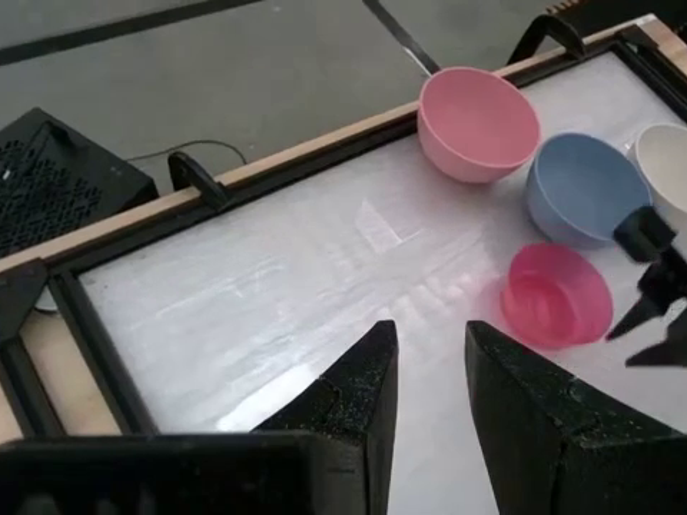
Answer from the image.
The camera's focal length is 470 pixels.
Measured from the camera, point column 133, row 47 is 179.7cm away.
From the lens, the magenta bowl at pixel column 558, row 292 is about 51.8cm away.
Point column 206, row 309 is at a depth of 44.9cm.
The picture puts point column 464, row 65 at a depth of 213.2cm.
